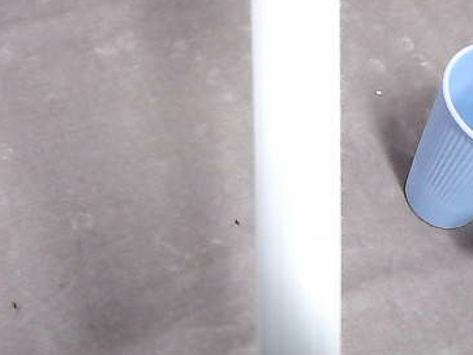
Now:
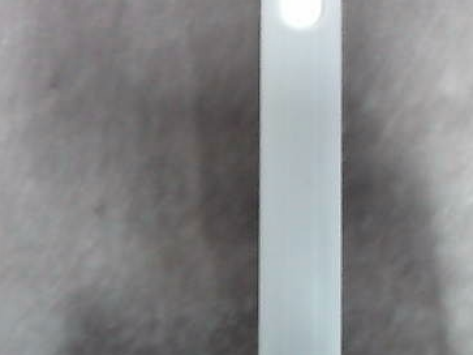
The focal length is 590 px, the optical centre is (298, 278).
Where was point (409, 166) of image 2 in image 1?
[207, 274]
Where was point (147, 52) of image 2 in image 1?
[90, 261]
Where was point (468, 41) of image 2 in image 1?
[219, 219]
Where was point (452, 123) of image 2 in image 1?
[220, 252]
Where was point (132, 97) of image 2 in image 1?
[89, 280]
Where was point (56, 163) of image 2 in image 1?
[66, 313]
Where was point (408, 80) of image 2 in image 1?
[198, 241]
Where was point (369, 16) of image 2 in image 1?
[176, 221]
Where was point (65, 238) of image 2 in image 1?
[77, 339]
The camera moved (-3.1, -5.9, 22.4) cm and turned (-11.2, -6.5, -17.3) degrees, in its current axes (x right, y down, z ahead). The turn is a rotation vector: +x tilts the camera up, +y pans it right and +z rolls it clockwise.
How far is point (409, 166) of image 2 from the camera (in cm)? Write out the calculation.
Match in image 1: (207, 274)
Lens distortion: small
With the camera's turn undone = (207, 274) rotated by (11.2, 6.5, 17.3) degrees = (295, 142)
Parallax in x = 295 - 409 = -114 px
Pixels from centre = 295 - 298 = -3 px
Depth = (focal length * move right - pixels from centre * move ahead) / parallax = (590 * (-3.1) - (-3) * 22.4) / (-114) = (-1829 - (-67.2)) / (-114) = -1761.8 / (-114) = 15.5 cm
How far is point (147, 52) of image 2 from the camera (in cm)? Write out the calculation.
Match in image 1: (90, 261)
Lens distortion: small
With the camera's turn undone = (90, 261) rotated by (11.2, 6.5, 17.3) degrees = (188, 95)
Parallax in y = 95 - 52 = 43 px
Pixels from centre = 95 - 278 = -183 px
Depth = (focal length * move down - pixels from centre * move ahead) / parallax = (590 * (-5.9) - (-183) * 22.4) / 43 = (-3481 - (-4099.2)) / 43 = 618.2 / 43 = 14.4 cm
